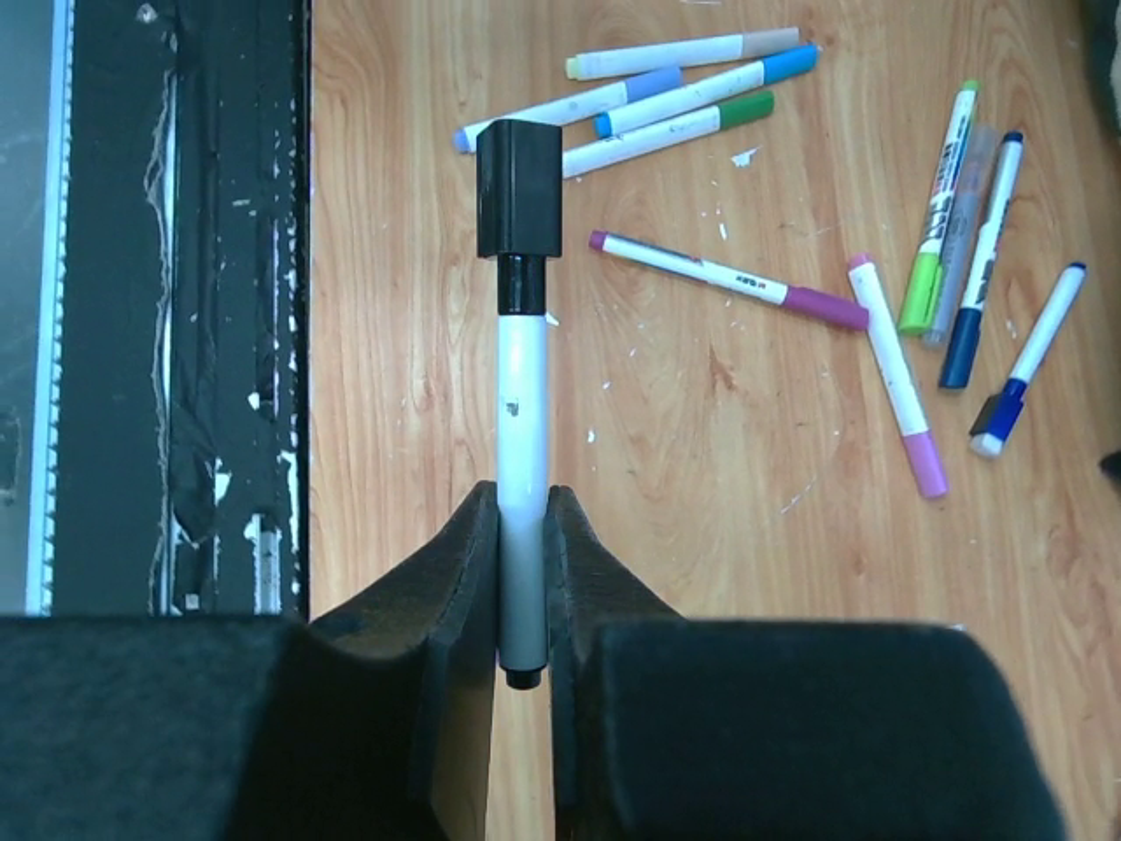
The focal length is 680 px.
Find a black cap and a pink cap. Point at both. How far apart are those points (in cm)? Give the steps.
Black cap: pixel (519, 153), depth ≈ 11.6 cm
Pink cap: pixel (920, 445), depth ≈ 32.1 cm
Offset in the image plane ≈ 18.8 cm
Depth offset = 32.1 - 11.6 = 20.5 cm
Straight-line distance = √(offset in the image plane² + depth offset²) = √(18.8² + 20.5²) = 27.8 cm
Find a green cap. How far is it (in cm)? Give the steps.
Position in the image: (745, 109)
Opposite edges: (719, 116), (772, 103)
Apparent size = √((772 - 719)² + (116 - 103)²) = 55 px
Actual size ≈ 2.9 cm
Depth = focal length · actual size / apparent size = 680 · 2.9 / 55 = 35.9 cm
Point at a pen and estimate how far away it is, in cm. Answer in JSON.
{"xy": [967, 325], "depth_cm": 32.9}
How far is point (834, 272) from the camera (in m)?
0.344
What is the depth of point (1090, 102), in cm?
35.7
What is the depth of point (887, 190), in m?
0.351
